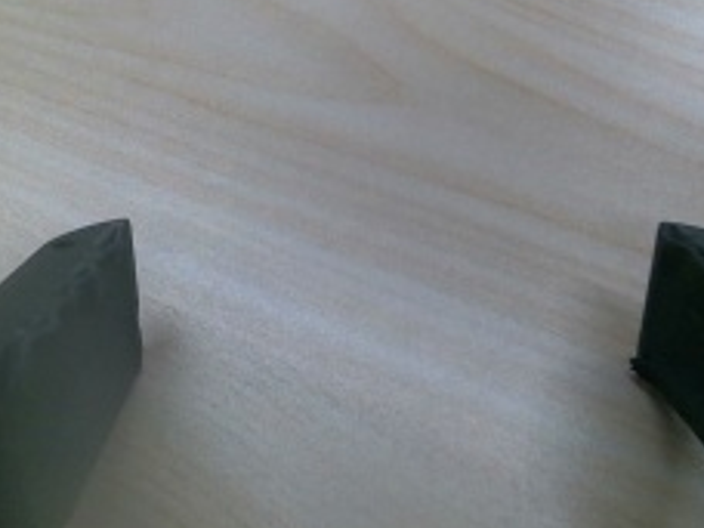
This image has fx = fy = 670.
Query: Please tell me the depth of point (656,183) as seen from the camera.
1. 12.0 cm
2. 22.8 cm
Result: 1
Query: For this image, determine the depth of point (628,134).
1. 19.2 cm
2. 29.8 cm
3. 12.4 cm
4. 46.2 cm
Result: 3
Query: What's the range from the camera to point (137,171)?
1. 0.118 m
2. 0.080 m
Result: 1
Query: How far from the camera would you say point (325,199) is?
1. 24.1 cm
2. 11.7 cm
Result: 2
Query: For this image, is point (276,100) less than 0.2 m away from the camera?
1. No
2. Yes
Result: 2
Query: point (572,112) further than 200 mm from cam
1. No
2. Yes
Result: 1
